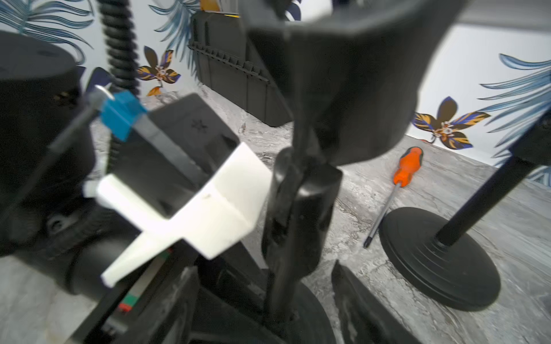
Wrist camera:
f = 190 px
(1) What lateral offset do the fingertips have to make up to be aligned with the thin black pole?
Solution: Roughly 203 millimetres right.
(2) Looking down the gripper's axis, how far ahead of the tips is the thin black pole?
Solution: That'd be 86 millimetres.
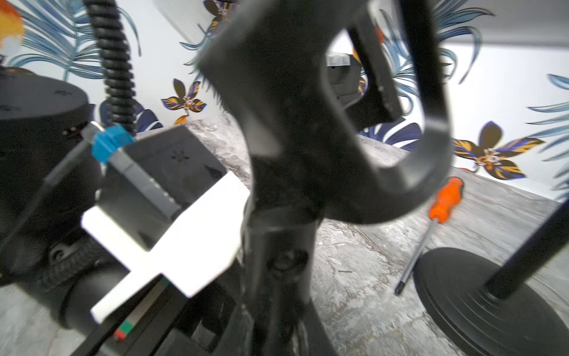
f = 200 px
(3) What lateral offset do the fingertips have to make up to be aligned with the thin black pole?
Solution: Roughly 204 millimetres right.
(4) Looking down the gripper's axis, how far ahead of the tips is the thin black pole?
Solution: That'd be 59 millimetres.
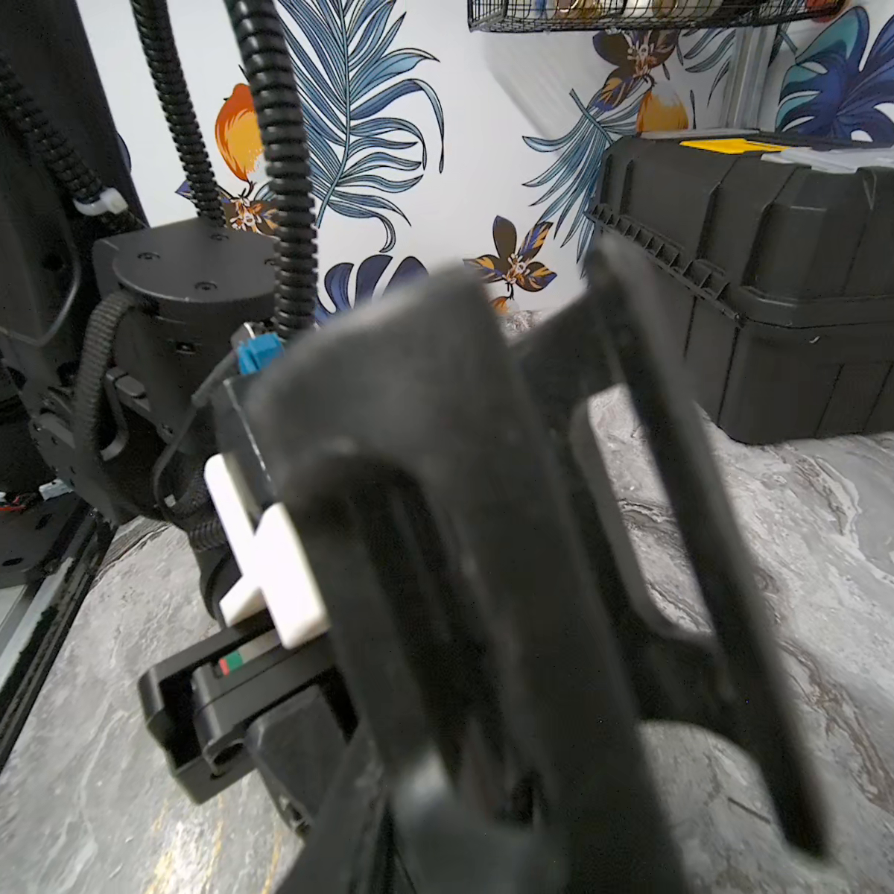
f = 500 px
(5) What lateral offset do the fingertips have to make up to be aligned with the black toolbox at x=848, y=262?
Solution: Roughly 244 millimetres right.
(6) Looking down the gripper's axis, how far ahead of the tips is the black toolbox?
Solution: That'd be 275 millimetres.
